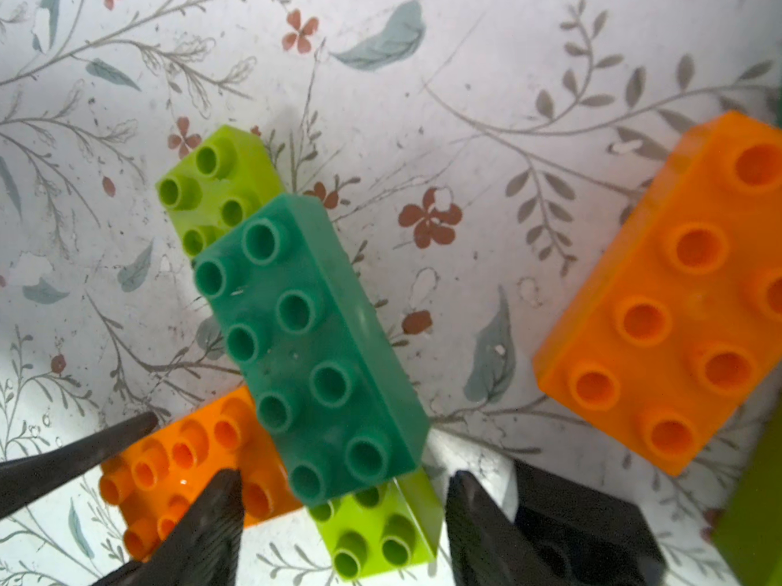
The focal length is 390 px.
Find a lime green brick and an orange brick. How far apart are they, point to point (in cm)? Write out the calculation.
Lime green brick: at (221, 183), depth ≈ 10.8 cm
Orange brick: at (760, 219), depth ≈ 7.2 cm
Gap in the image plane ≈ 11.3 cm
Depth gap = 10.8 - 7.2 = 3.6 cm
Distance = √(gap in the image plane² + depth gap²) = √(11.3² + 3.6²) = 11.9 cm
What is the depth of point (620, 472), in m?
0.104
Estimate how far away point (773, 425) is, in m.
0.090
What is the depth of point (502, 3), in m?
0.102
